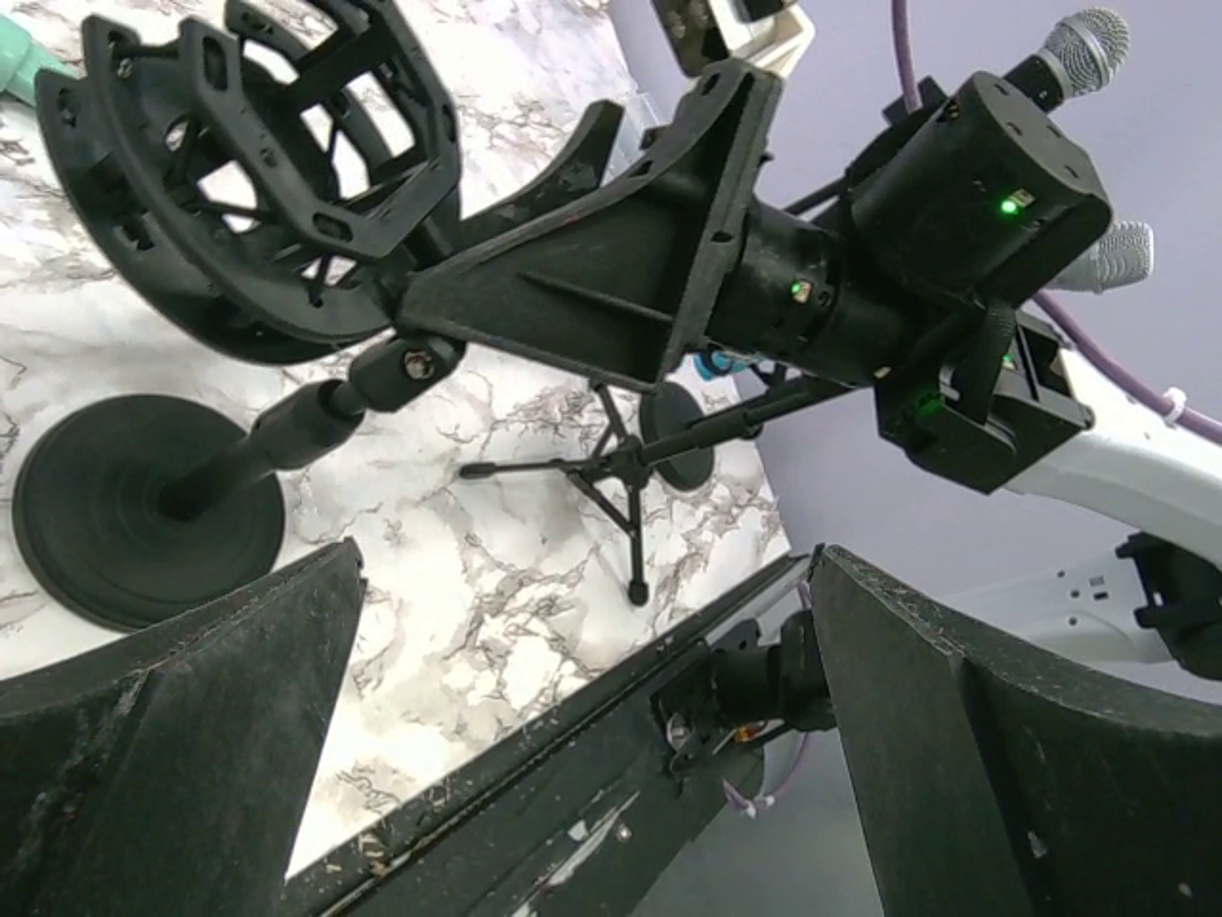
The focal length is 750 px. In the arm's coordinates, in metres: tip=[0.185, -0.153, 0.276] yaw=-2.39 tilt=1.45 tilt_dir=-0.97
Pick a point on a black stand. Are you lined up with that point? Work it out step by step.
Black stand: at (676, 440)
Where the gripper would land if lowered straight down: (87, 716)
Offset right in the image ~ 0.273 m
Offset up in the image ~ 0.214 m
Image right, in the arm's axes = (cos(yaw), sin(yaw)) = (cos(-2.39), sin(-2.39)) = (-0.731, -0.683)
Image up, in the arm's axes = (-sin(yaw), cos(yaw)) = (0.683, -0.731)
Move = offset right * image right + offset up * image up = 0.273 * (-0.731, -0.683) + 0.214 * (0.683, -0.731) = (-0.053, -0.343) m
Goal = tip + move = (0.185, -0.153) + (-0.053, -0.343) = (0.132, -0.496) m
Distance to move = sqrt((-0.053)**2 + (-0.343)**2) = 0.347 m
Lined up (within 0.02 m)? 0.347 >= 0.02, so no
